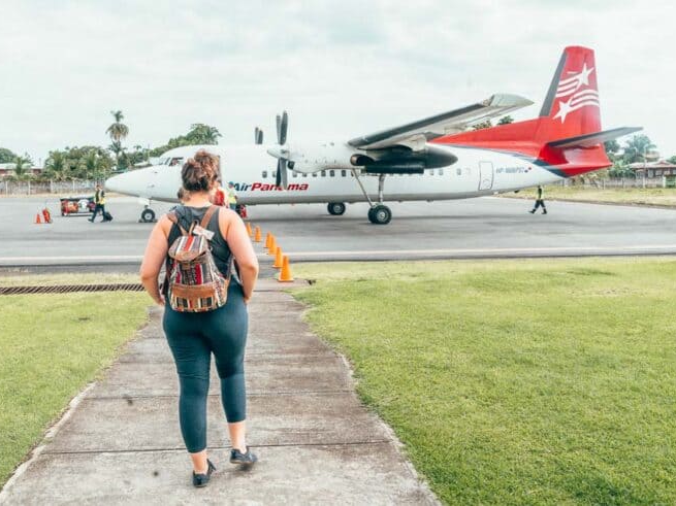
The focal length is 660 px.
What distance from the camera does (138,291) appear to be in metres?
10.3

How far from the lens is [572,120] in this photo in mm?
28988

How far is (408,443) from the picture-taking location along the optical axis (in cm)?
428

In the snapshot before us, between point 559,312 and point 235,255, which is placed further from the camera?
point 559,312

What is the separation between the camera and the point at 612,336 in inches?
275

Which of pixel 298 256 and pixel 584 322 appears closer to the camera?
pixel 584 322

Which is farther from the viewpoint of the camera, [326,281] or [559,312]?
[326,281]

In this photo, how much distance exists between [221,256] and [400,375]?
8.22 ft

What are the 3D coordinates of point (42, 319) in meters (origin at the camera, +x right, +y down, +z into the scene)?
(-3.63, 0.82, 8.03)

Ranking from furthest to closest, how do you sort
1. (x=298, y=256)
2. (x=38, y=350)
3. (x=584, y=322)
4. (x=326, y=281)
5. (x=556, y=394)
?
(x=298, y=256) > (x=326, y=281) > (x=584, y=322) > (x=38, y=350) > (x=556, y=394)

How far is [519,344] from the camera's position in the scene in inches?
262

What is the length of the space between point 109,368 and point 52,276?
6.98 metres

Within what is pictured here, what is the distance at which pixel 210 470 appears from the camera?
3.88 meters

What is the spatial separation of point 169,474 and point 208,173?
1808 millimetres

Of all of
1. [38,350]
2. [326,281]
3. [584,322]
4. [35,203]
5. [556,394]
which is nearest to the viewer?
[556,394]

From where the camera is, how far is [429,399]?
5102mm

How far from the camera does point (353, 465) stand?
3.99 m

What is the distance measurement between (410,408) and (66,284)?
8.06m

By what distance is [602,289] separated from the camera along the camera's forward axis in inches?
389

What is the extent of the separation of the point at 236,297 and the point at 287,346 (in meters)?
3.11

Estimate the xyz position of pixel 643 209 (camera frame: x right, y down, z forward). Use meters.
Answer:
(15.32, -2.17, 32.97)

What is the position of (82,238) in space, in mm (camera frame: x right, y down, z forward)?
(-7676, -433, 19608)

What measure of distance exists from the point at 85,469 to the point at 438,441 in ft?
7.22
